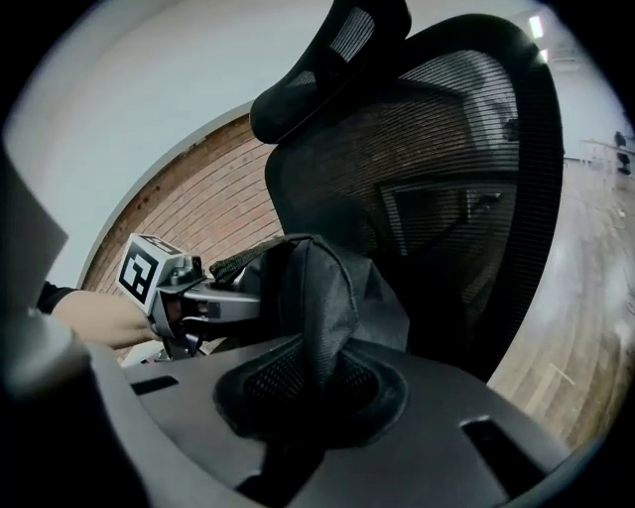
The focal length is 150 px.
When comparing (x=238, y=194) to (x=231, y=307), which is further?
(x=238, y=194)

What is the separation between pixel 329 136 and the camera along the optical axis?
19.6cm

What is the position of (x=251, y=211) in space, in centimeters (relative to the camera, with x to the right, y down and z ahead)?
(-37.1, -24.8, 76.8)

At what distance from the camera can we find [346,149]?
18.6cm

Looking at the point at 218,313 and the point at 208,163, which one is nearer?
the point at 218,313

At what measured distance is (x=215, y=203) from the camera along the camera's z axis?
27.46 inches

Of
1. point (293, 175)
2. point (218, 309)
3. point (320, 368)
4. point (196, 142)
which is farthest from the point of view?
point (196, 142)

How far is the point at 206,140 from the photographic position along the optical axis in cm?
56.9

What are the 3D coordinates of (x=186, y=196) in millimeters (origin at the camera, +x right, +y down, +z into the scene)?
(-729, -329, 632)

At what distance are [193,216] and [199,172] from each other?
247 mm

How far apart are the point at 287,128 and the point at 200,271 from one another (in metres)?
0.30

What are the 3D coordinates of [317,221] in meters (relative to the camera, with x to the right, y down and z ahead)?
(-0.004, -0.068, 0.287)

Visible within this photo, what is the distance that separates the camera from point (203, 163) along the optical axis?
23.93 inches

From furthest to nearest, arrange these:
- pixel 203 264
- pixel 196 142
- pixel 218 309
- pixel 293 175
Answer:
pixel 203 264 → pixel 196 142 → pixel 293 175 → pixel 218 309

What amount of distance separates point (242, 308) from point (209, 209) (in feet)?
2.65

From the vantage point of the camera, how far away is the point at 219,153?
0.62m

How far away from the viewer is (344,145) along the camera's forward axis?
18.6cm

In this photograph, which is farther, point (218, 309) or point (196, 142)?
point (196, 142)

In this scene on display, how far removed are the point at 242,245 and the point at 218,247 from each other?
0.14 m

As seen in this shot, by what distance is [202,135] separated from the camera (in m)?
0.52

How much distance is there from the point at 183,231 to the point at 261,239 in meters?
0.47

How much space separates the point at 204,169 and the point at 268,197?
0.39m

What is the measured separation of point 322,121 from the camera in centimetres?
19.2
